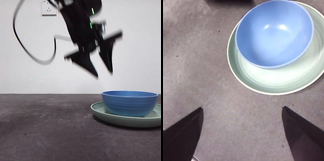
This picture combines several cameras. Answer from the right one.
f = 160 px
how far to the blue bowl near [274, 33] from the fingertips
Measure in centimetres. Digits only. 26.1
